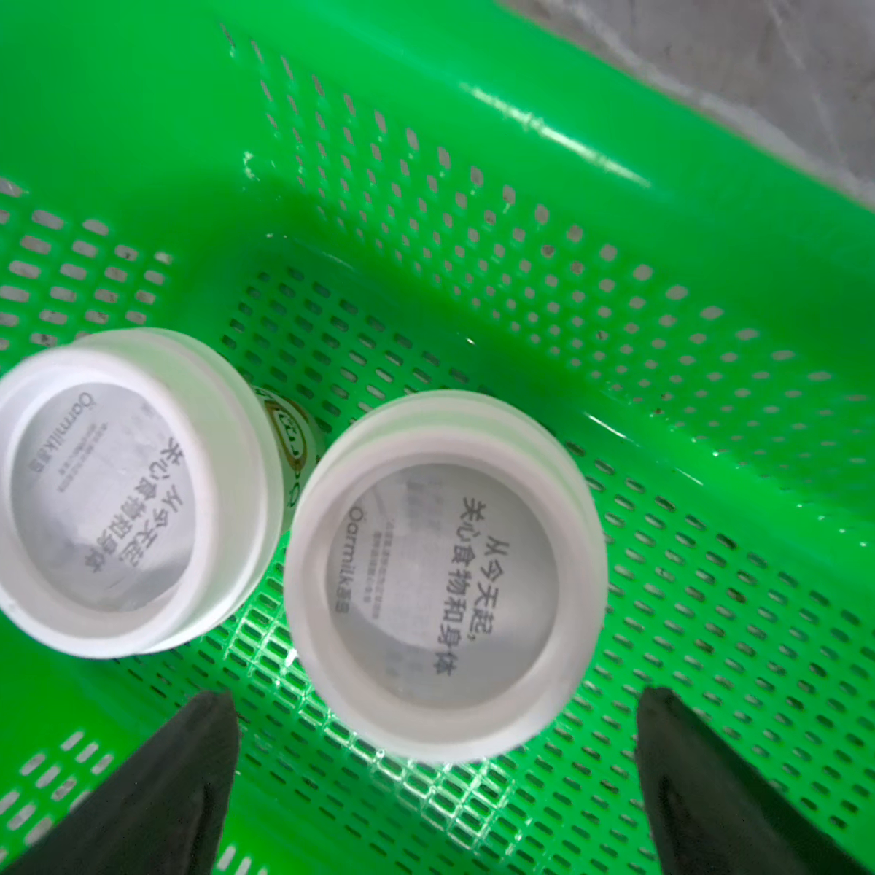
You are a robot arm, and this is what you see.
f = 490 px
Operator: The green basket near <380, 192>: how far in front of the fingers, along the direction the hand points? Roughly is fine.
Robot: 7 centimeters
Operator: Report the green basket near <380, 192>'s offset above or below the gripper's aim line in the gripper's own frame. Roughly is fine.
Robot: up: 8 centimeters
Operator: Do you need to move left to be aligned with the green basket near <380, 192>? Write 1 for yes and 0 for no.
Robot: 1
